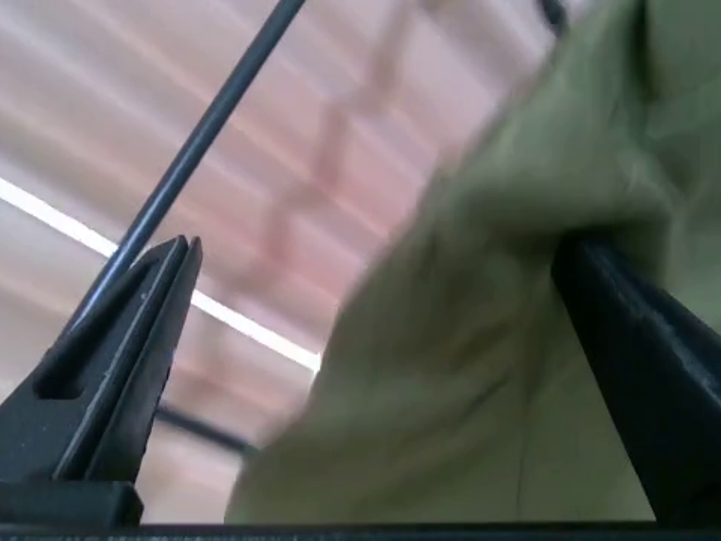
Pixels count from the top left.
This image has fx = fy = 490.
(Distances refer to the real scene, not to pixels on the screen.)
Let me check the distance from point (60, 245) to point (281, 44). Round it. 43cm
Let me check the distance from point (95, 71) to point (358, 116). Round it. 40cm
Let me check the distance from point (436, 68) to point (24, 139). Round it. 67cm
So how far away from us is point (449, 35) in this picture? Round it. 90cm
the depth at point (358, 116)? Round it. 83cm
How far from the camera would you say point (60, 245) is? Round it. 65cm
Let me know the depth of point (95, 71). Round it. 63cm
